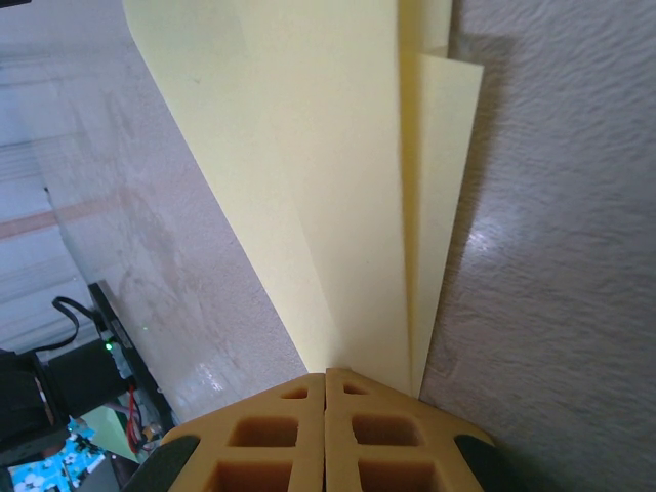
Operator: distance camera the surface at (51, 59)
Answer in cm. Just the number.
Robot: 22.4
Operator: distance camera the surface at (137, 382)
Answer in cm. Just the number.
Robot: 37.9
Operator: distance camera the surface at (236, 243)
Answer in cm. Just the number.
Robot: 11.4
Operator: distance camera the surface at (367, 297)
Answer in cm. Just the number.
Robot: 7.4
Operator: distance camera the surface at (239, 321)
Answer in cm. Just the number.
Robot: 13.4
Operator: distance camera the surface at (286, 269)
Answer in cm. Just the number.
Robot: 9.4
